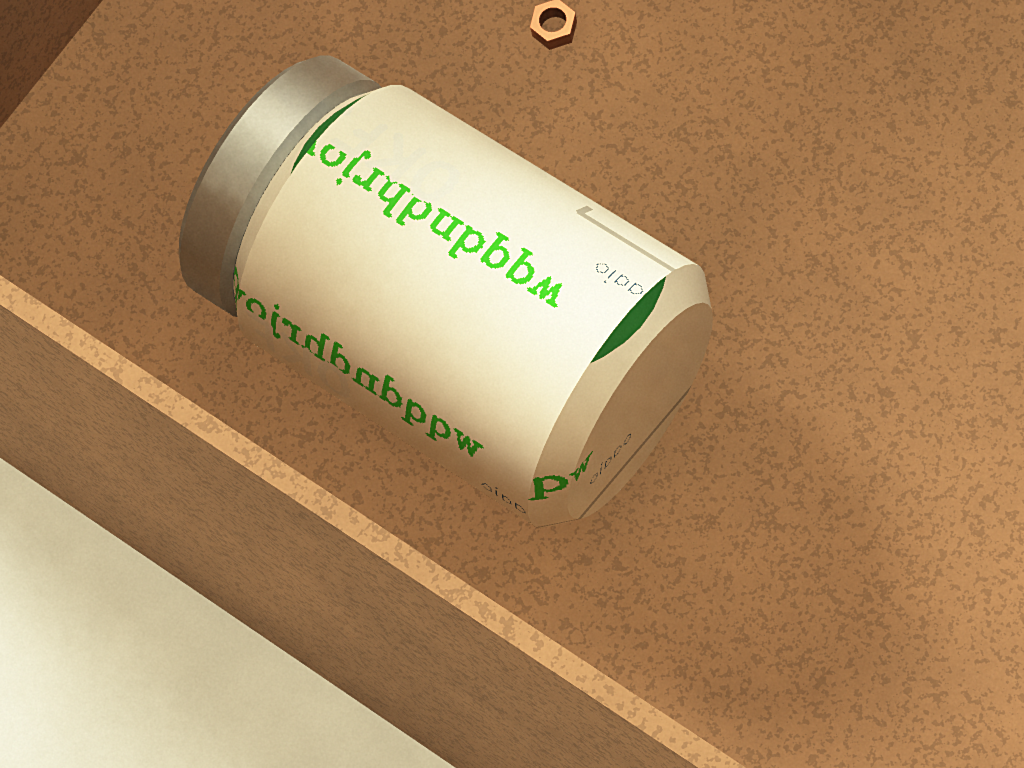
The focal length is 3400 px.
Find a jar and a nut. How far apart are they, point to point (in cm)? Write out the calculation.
Jar: pixel (446, 288), depth ≈ 70.8 cm
Nut: pixel (552, 12), depth ≈ 79.7 cm
Offset across the image ≈ 7.1 cm
Depth offset = 79.7 - 70.8 = 8.9 cm
Total distance = √(offset across the image² + depth offset²) = √(7.1² + 8.9²) = 11.4 cm
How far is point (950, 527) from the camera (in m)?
0.745
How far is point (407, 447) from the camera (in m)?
0.766
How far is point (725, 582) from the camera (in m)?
0.746
